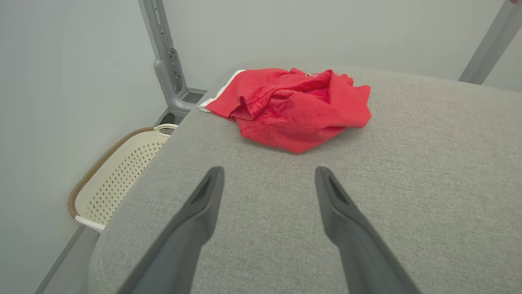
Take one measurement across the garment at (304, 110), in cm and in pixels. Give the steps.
Actual size ≈ 22.8 cm
Endpoints: (208, 110), (369, 110)
Size in pixels = 369 - 208 = 161 px
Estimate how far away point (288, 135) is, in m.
0.27
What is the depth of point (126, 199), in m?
0.27
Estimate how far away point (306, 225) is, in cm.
22.1
